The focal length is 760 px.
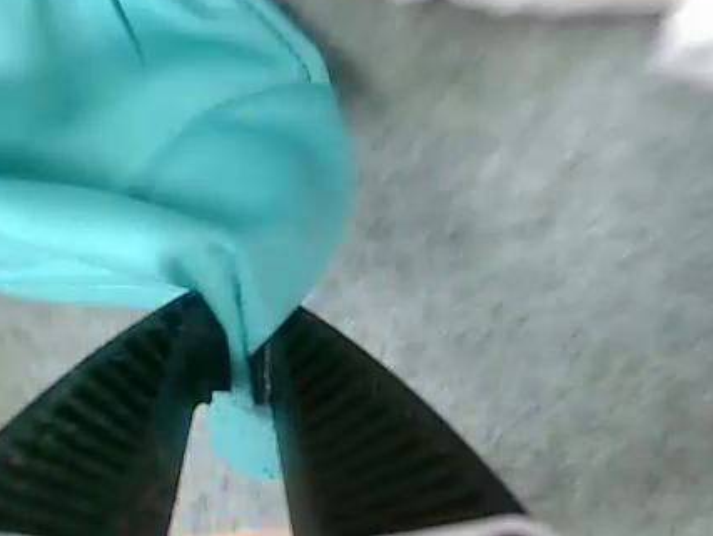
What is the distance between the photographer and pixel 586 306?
208 mm

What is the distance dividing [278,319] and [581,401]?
124mm

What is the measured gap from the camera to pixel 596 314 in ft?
0.688

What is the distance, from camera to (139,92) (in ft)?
0.524

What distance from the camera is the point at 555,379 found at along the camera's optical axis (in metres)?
0.221

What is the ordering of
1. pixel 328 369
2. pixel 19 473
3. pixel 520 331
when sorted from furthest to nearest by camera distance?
pixel 520 331 > pixel 328 369 > pixel 19 473

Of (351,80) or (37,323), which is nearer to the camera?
(351,80)

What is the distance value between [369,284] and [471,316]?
0.029 m

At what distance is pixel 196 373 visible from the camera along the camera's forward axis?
0.118 m

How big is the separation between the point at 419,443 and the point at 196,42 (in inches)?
3.95

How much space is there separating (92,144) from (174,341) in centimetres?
6.7

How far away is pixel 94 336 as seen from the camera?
0.209 meters

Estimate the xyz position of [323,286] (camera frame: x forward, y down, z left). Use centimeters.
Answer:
(20.3, 0.5, 0.9)

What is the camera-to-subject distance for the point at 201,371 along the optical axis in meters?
0.120

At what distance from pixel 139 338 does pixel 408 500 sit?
0.161 feet

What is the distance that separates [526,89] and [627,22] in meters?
0.024

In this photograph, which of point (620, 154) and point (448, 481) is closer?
point (448, 481)

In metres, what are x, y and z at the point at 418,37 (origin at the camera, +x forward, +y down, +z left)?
(0.167, -0.051, -0.014)

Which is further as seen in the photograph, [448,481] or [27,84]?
[27,84]

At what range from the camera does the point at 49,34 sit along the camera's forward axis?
157 mm

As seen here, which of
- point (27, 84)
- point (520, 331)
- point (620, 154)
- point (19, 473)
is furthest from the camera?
point (520, 331)

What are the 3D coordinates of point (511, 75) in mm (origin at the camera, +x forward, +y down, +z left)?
(173, -43, -35)

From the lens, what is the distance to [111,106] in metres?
0.161
